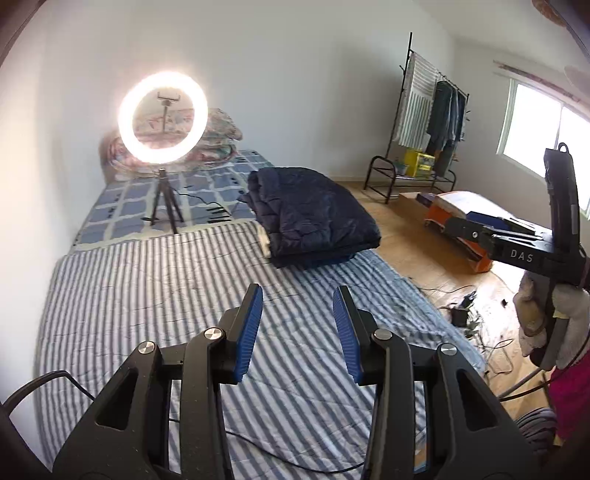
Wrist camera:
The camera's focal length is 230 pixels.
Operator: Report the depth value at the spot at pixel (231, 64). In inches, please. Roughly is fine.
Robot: 50 inches.
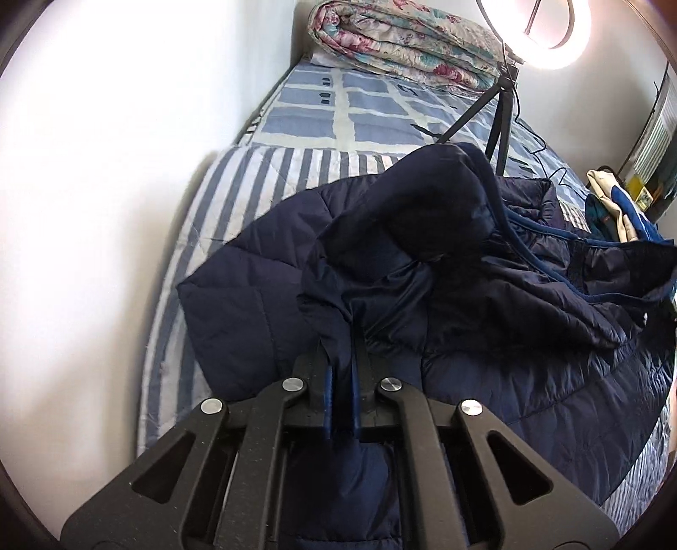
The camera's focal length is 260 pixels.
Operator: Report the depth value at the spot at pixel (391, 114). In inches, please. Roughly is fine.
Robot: 17 inches.
